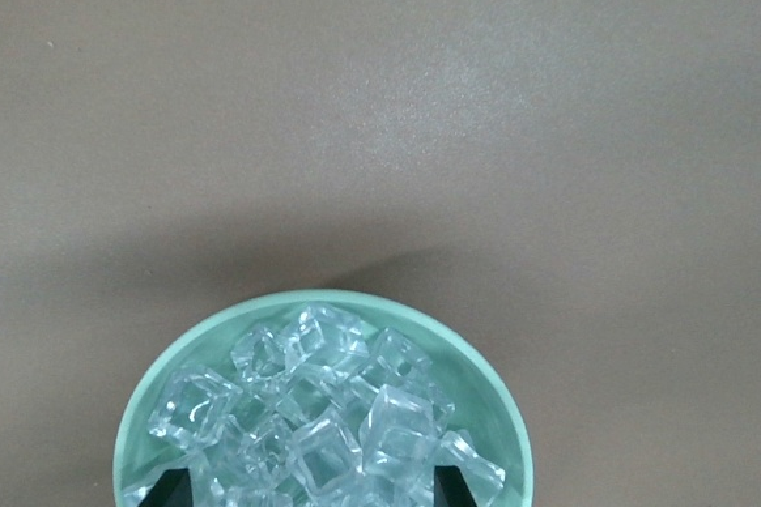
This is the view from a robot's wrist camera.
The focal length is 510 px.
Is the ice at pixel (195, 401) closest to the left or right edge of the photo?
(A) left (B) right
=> A
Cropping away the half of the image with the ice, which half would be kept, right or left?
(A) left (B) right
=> B
